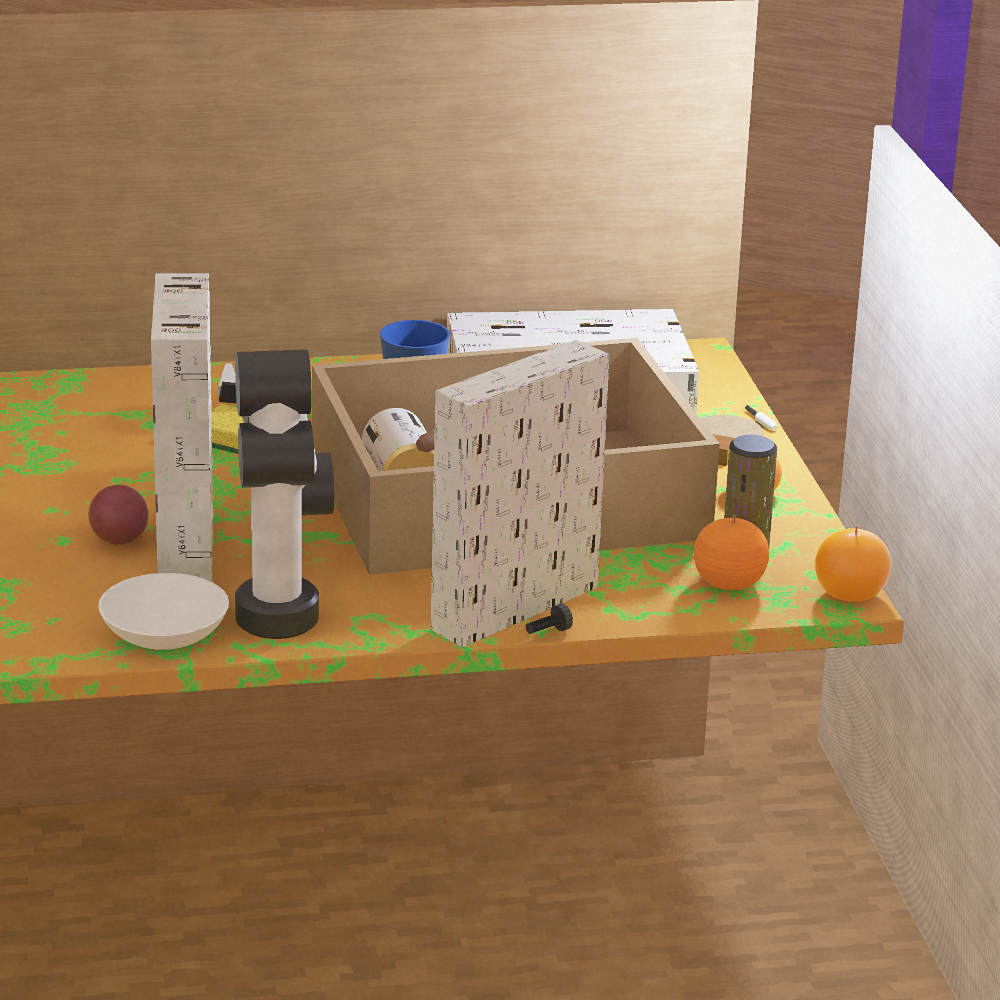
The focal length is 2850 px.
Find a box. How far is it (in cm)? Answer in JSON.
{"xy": [182, 423], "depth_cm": 299.8}
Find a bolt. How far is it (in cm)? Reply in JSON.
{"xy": [555, 619], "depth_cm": 301.8}
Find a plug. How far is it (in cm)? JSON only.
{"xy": [762, 419], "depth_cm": 349.7}
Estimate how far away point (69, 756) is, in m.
3.848
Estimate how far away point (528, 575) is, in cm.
302.7
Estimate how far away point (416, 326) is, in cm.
350.1
